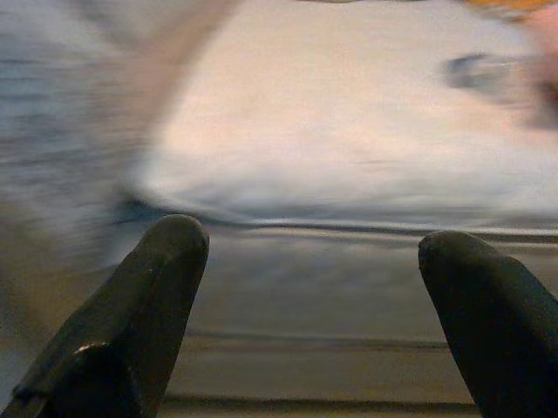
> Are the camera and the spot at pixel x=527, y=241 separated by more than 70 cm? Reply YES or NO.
NO
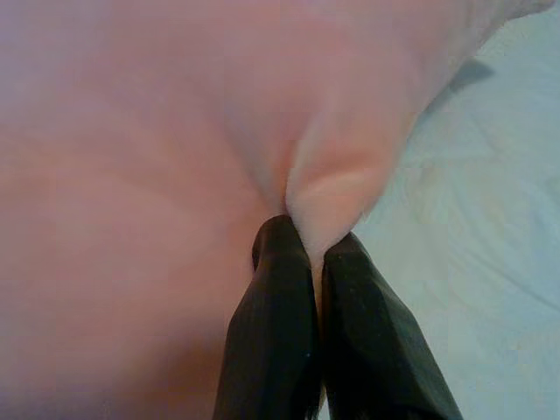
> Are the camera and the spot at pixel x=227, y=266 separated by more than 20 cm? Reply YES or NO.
NO
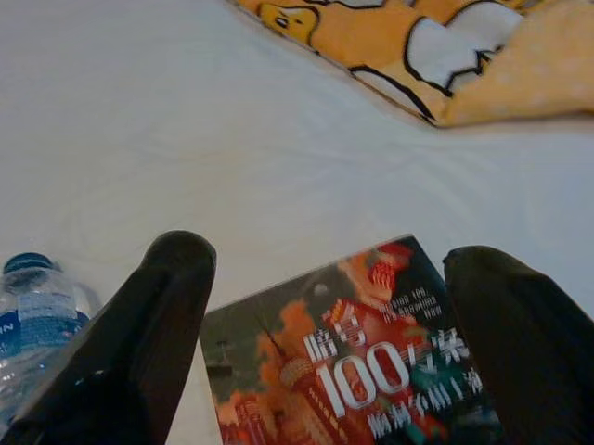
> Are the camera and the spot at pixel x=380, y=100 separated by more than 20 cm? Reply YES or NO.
YES
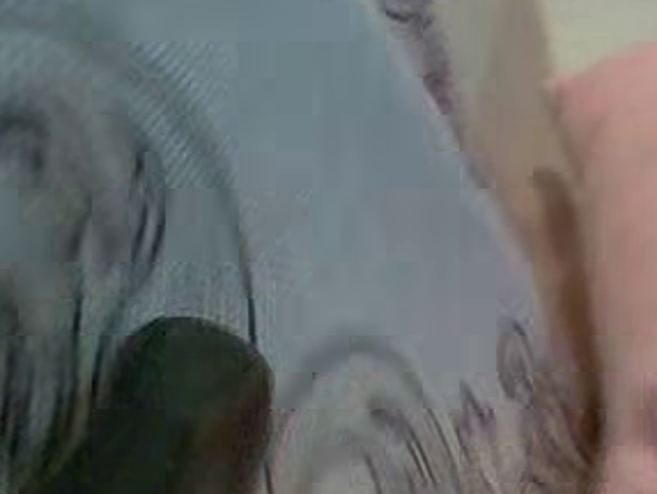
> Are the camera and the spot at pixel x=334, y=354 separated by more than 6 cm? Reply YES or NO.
YES
